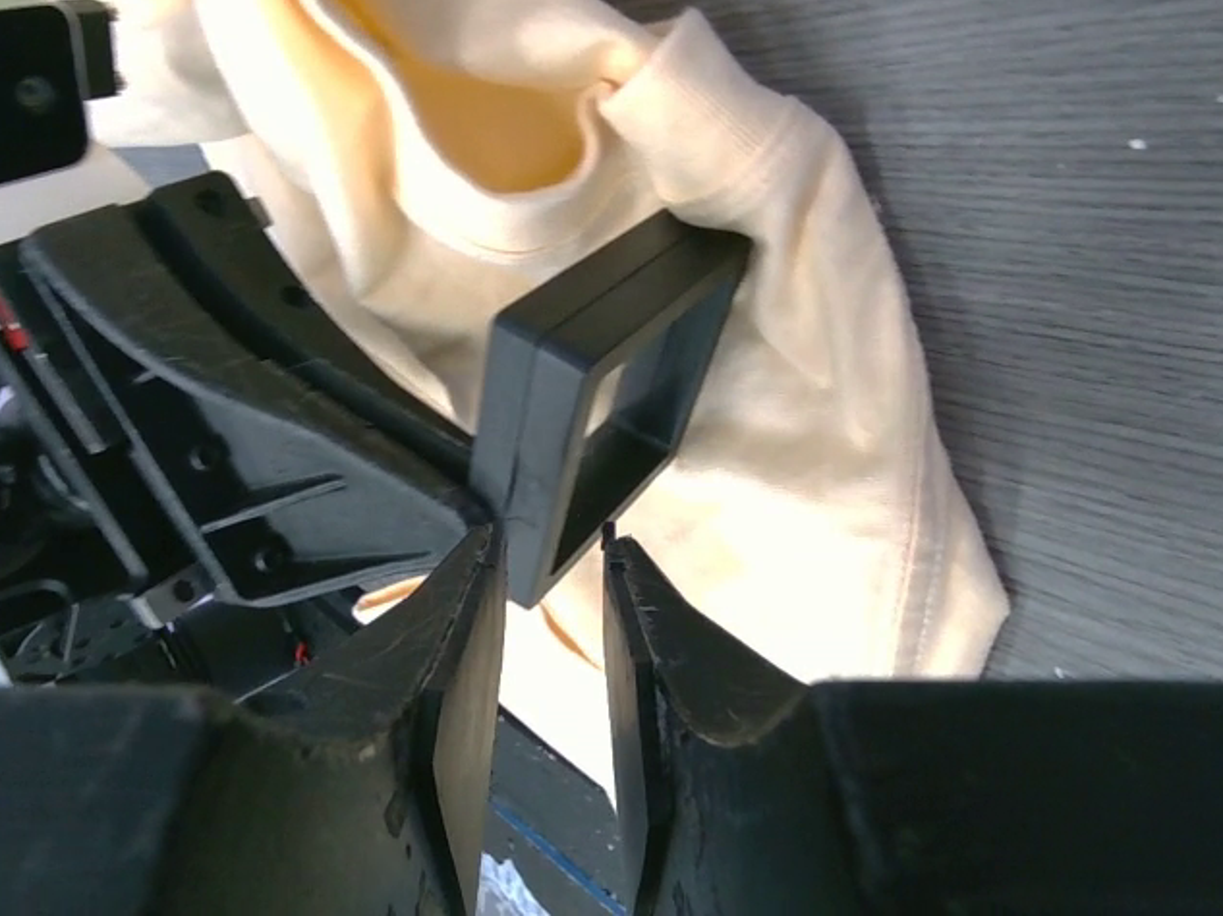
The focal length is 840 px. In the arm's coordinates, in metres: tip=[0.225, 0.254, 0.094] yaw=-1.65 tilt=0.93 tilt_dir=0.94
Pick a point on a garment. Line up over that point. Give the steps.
Garment: pixel (456, 128)
Going straight down, the gripper lands at: (773, 448)
Gap right in the image ≈ -0.048 m
Gap up in the image ≈ 0.066 m
Image right, in the arm's axes = (cos(yaw), sin(yaw)) = (cos(-1.65), sin(-1.65)) = (-0.079, -0.997)
Image up, in the arm's axes = (-sin(yaw), cos(yaw)) = (0.997, -0.079)
Move = gap right × image right + gap up × image up = -0.048 × (-0.079, -0.997) + 0.066 × (0.997, -0.079) = (0.070, 0.043) m
Target = tip + move = (0.225, 0.254) + (0.070, 0.043) = (0.295, 0.297) m
Distance to move = √(0.070² + 0.043²) = 0.082 m
Lined up before the move (within 0.02 m)? 0.082 ≥ 0.02, so no
